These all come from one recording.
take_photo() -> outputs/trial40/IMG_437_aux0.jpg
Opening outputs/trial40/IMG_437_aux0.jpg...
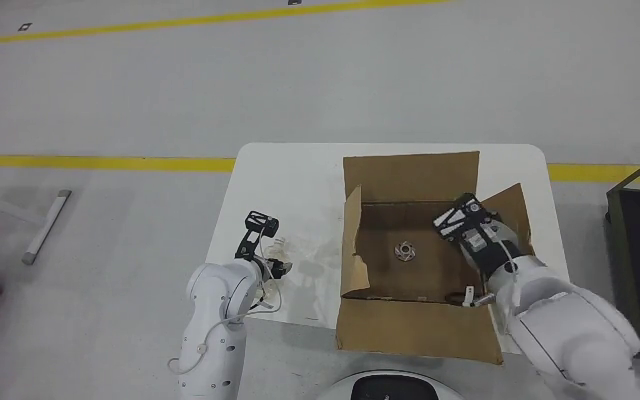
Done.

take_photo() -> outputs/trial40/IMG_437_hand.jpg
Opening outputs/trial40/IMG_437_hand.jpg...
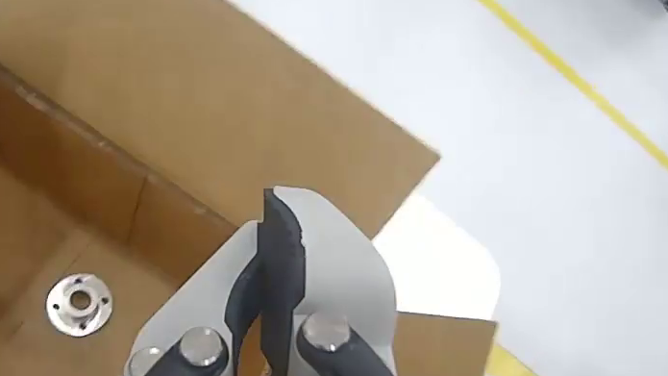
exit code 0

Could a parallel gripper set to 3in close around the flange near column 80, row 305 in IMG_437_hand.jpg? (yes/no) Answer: Yes
